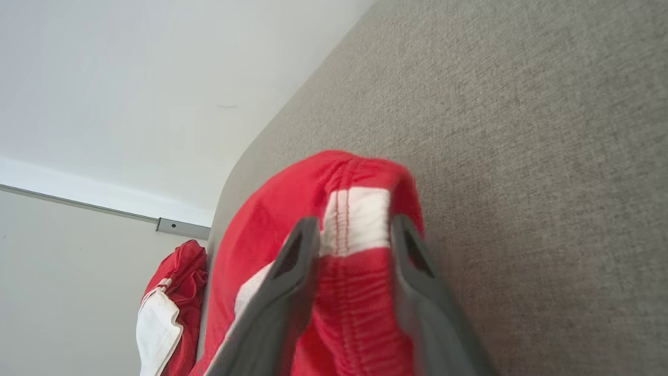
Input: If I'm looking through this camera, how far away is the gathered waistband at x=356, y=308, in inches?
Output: 3.6 inches
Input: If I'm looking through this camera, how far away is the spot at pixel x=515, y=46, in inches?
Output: 5.3 inches
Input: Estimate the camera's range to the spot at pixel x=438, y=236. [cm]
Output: 14.2 centimetres
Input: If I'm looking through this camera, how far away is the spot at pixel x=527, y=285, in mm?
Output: 108 millimetres
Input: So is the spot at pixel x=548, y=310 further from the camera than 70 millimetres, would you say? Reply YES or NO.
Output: YES
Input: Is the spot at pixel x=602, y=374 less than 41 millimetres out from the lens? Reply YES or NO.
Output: NO
